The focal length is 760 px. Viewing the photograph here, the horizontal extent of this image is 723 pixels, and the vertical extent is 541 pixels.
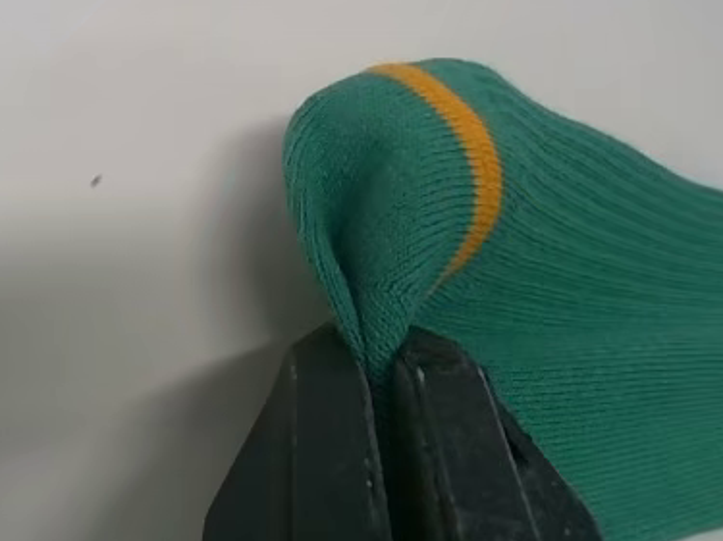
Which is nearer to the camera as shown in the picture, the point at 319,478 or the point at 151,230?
the point at 319,478

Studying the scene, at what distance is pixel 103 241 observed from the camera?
99 mm

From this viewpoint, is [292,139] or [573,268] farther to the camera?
[573,268]

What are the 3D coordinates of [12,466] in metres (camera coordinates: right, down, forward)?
(-0.040, 0.022, 0.083)

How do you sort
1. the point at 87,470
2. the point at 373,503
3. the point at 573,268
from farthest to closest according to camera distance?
the point at 573,268 > the point at 87,470 > the point at 373,503

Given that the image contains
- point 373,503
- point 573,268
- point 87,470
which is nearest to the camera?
point 373,503

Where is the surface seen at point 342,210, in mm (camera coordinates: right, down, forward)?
(-3, -7, 92)

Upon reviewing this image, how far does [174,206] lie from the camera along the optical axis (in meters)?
0.11

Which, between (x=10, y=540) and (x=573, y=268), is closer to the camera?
(x=10, y=540)

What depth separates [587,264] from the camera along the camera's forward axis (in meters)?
0.13

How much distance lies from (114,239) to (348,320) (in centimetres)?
3.8

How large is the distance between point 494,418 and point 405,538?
0.01m

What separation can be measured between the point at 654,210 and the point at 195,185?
8.3 centimetres

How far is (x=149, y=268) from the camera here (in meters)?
0.10

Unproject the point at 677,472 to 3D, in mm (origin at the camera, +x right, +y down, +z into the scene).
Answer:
(54, 35, 135)

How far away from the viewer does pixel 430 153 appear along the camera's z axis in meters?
0.10

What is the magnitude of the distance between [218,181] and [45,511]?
0.05 metres

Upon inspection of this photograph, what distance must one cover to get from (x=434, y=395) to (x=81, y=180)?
58 millimetres

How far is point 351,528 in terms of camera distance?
0.06 meters

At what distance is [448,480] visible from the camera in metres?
0.07

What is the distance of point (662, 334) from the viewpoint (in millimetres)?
141

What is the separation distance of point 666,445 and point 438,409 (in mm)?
79

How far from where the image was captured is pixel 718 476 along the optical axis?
0.14m
